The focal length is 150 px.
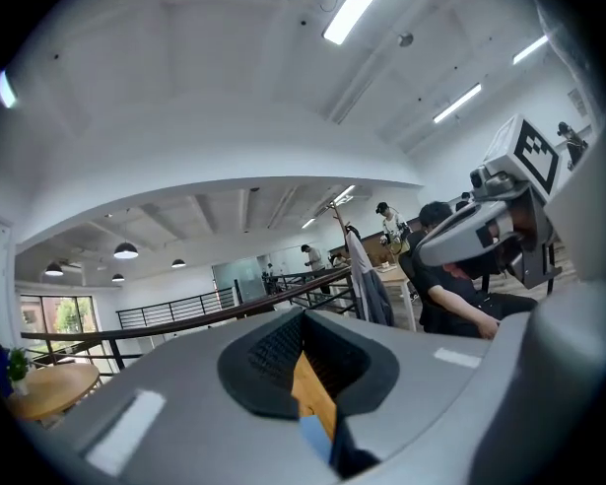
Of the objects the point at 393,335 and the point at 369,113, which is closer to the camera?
the point at 393,335

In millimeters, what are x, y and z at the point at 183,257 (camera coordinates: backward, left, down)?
(-4995, 4796, 659)

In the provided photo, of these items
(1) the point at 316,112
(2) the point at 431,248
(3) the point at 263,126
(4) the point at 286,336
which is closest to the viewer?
(4) the point at 286,336

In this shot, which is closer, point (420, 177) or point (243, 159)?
point (243, 159)

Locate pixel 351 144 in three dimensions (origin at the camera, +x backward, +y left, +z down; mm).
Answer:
(-2335, -895, -1790)

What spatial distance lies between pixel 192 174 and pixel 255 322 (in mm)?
1658

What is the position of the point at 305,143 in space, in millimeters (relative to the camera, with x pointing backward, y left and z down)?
(-1877, -48, -1423)

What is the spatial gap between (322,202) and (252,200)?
2659 mm

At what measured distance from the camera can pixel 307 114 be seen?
2.09m

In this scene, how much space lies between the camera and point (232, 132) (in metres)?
1.45

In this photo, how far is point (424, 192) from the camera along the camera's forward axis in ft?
11.25

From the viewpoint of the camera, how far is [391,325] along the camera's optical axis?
1.13 m

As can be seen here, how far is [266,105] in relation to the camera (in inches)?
69.81

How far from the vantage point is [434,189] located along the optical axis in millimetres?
3153

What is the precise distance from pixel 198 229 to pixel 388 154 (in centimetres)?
667.6

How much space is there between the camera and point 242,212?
498.2cm

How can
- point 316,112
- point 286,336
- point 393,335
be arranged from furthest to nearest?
point 316,112 → point 286,336 → point 393,335

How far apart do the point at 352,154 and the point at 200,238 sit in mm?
6210

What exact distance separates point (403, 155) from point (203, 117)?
4.65 metres

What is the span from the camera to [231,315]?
107.4 cm

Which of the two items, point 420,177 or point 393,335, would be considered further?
point 420,177

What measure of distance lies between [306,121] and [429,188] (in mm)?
3709

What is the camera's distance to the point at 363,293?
125.0 centimetres
